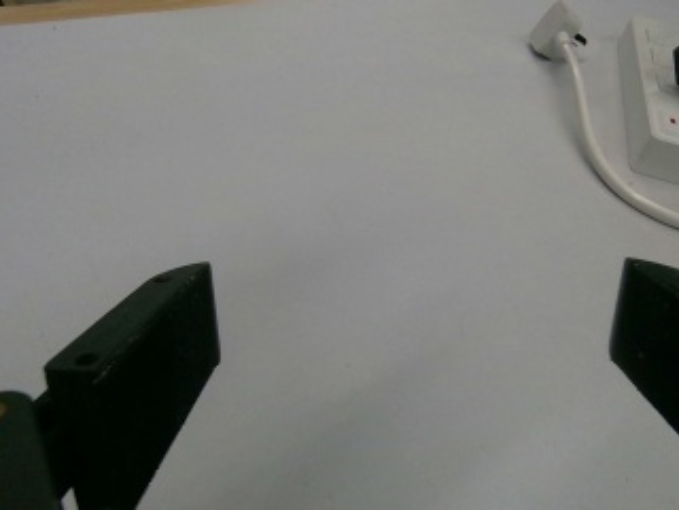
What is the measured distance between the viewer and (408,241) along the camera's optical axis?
211 mm

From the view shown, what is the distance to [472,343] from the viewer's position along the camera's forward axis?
176mm

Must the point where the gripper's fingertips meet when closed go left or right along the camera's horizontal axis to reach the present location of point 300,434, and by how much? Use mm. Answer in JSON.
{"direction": "left", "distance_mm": 28}

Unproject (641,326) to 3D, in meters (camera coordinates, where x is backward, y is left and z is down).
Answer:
(-0.082, -0.056, 0.013)

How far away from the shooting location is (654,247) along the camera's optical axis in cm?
21.9

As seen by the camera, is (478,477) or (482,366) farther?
(482,366)

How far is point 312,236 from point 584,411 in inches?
5.06

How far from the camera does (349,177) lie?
0.24m

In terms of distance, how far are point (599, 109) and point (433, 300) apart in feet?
0.73

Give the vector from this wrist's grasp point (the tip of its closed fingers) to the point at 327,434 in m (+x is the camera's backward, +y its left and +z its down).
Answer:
(-0.037, 0.020, 0.051)

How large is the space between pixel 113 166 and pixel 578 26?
0.34m

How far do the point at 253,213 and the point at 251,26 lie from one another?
0.699ft

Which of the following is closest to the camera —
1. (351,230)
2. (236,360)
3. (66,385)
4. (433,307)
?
(66,385)

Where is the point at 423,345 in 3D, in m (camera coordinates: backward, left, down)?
(-0.174, -0.032, 0.034)

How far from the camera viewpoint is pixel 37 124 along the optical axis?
0.25 metres

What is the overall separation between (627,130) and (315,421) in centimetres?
27.2

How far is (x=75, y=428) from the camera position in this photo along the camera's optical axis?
64mm

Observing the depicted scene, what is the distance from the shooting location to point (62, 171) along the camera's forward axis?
0.752 feet

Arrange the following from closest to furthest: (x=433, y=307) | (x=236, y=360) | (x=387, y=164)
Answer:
(x=236, y=360) → (x=433, y=307) → (x=387, y=164)

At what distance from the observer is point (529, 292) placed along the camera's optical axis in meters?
0.20

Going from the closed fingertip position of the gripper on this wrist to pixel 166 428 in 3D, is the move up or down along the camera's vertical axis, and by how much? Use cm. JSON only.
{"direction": "down", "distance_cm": 2.2}

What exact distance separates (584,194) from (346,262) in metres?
0.14

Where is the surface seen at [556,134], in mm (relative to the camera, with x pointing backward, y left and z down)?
(-283, -138, -76)

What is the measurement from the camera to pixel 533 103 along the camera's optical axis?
309 millimetres

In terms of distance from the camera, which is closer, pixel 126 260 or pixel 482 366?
pixel 482 366

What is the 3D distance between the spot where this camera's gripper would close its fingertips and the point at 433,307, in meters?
0.08

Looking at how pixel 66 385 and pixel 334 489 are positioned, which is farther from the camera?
pixel 334 489
